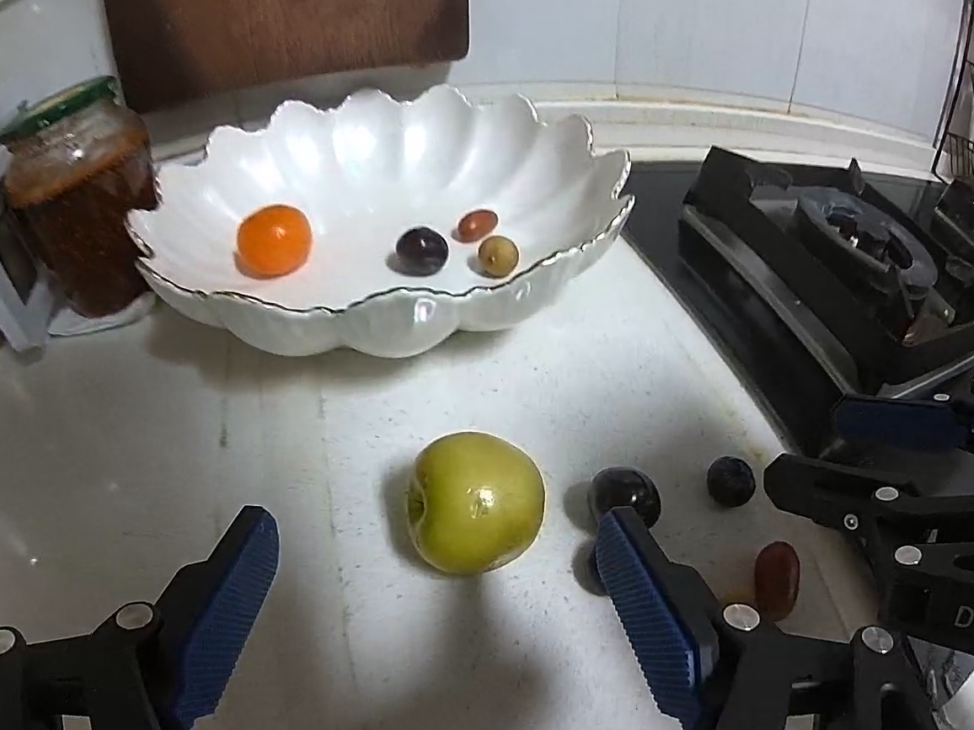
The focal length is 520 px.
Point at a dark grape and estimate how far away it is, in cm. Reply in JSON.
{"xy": [423, 248], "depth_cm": 27.5}
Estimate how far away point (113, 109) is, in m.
0.24
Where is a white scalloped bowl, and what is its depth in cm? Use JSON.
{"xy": [359, 151], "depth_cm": 37.7}
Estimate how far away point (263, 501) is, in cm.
20.3
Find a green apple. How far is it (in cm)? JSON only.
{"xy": [476, 501], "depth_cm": 15.3}
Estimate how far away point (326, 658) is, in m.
0.16
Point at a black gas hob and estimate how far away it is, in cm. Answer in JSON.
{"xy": [853, 274], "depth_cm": 23.5}
